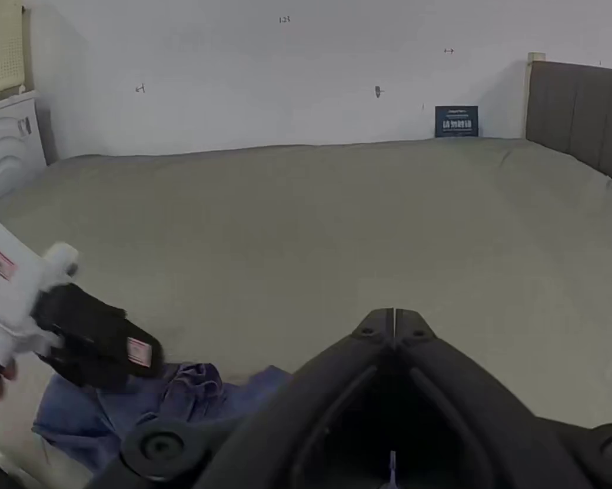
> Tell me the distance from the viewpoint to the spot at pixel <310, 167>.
95.8 centimetres
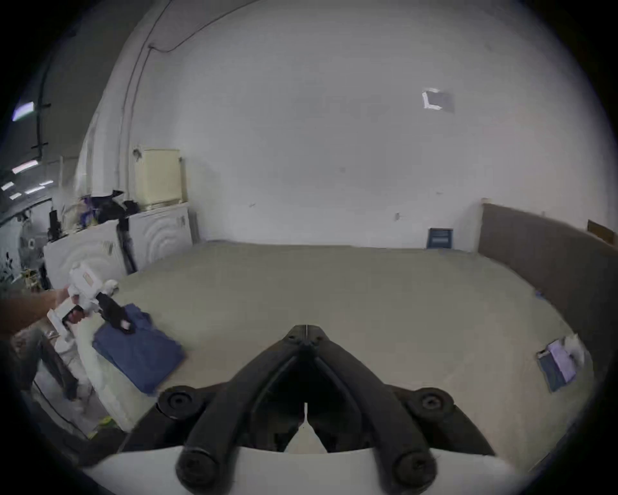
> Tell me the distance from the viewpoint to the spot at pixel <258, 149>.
112.7 centimetres
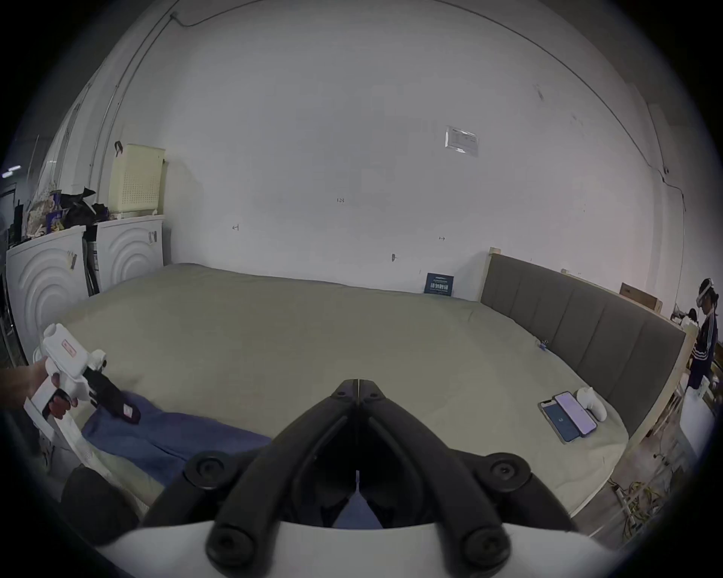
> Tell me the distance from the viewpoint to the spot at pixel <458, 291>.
125.2 centimetres
